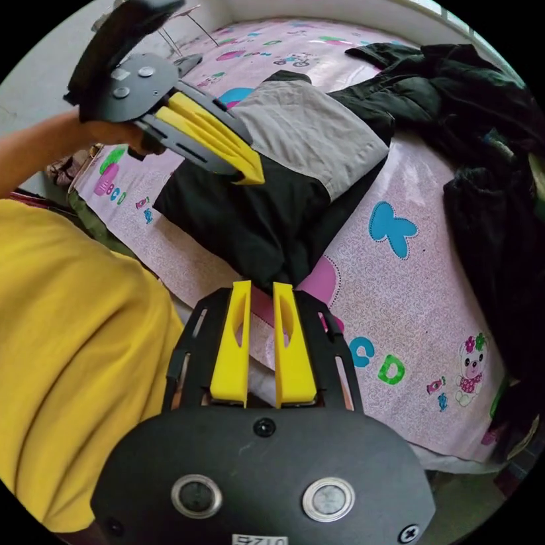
which of the point at [238, 353] and the point at [359, 212] does the camera see from farther away
Return JSON. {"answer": "point at [359, 212]"}
how about the point at [395, 355], is it farther than 300mm from the camera
Return JSON. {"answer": false}
Has the point at [391, 323] got more than 92mm of space between it and the camera? Return JSON. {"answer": true}
Tell me if the point at [385, 406] is beyond 320mm from the camera. Return JSON. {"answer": false}
Not the pixel distance, the real one: how far is the point at [391, 323] from the point at [188, 435], in mm? Roughly is fine. Return JSON. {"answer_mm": 251}
How much is the distance from the point at [395, 355] to the point at [385, 406], in mm? Roughly is fine. Return JSON. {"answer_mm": 72}
Please give distance of the point at [359, 212] from the point at [238, 353]. Give it in mm. Roughly is fine. Return JSON. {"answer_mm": 239}
Does the point at [311, 120] appear closer to the camera than the point at [188, 435] in this picture? Return JSON. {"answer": false}
